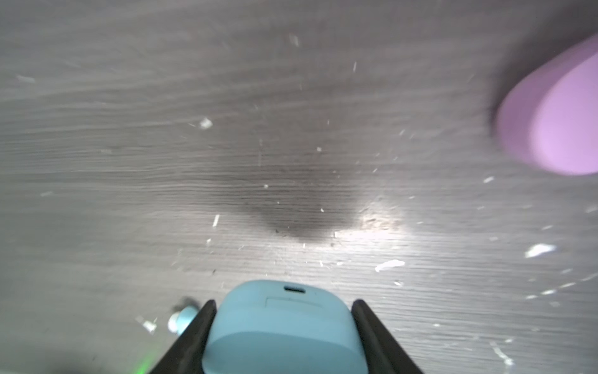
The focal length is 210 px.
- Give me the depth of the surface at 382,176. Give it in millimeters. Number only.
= 118
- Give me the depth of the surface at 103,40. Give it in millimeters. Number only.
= 109
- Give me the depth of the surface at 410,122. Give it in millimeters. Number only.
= 108
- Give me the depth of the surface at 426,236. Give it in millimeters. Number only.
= 127
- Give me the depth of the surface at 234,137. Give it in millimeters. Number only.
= 119
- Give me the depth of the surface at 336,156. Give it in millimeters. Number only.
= 117
